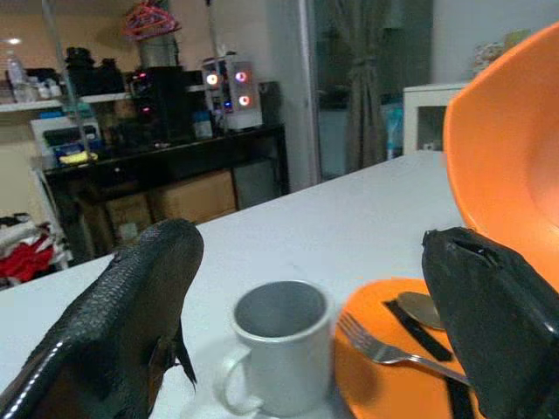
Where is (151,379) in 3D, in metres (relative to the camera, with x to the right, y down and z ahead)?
(-0.026, 0.033, 0.069)

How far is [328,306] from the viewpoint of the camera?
27.1cm

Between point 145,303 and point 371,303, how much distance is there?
32.8 centimetres

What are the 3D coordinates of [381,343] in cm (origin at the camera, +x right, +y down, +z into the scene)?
(8.6, 11.5, 30.5)

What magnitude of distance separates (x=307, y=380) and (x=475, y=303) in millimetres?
207

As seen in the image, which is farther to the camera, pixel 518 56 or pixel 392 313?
pixel 392 313

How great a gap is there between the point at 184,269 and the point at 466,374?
0.070m

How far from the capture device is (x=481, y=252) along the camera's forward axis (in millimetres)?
76

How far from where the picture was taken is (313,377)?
25.6 cm

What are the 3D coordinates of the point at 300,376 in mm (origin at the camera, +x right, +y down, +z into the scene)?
(13, 119, 251)

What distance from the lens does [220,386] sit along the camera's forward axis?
0.776 feet

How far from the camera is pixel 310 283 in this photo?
29.5 cm

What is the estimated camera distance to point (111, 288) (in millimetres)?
63

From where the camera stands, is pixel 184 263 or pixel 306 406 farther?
pixel 306 406

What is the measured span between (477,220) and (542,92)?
86mm

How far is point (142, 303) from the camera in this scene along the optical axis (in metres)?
0.065

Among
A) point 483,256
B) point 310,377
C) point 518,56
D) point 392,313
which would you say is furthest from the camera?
point 392,313

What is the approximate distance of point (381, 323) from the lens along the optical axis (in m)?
0.337

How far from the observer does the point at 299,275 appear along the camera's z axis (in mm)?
460

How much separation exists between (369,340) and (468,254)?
257mm

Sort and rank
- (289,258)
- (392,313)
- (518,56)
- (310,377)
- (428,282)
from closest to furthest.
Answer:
(428,282)
(518,56)
(310,377)
(392,313)
(289,258)

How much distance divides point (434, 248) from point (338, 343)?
0.799 feet

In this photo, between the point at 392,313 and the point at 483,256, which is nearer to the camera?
the point at 483,256
